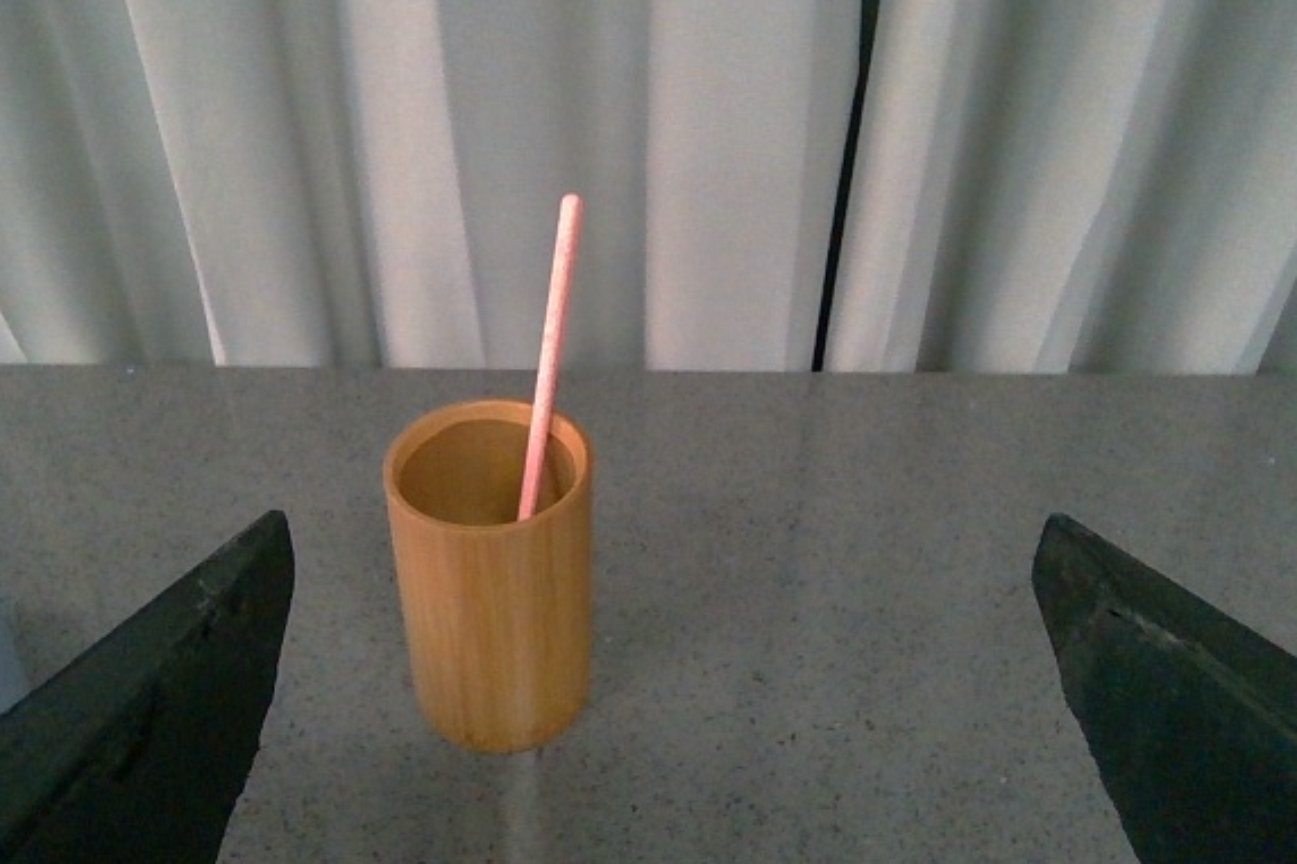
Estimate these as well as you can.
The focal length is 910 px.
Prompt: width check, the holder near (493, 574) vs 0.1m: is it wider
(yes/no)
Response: No.

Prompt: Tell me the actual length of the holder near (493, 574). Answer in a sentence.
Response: The real-world length of the holder near (493, 574) comes to approximately 0.145m.

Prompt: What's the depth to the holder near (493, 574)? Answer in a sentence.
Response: The depth of the holder near (493, 574) is 0.327m.

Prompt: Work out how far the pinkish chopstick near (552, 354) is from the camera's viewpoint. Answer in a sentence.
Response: The pinkish chopstick near (552, 354) appears at a camera distance of 0.369m.

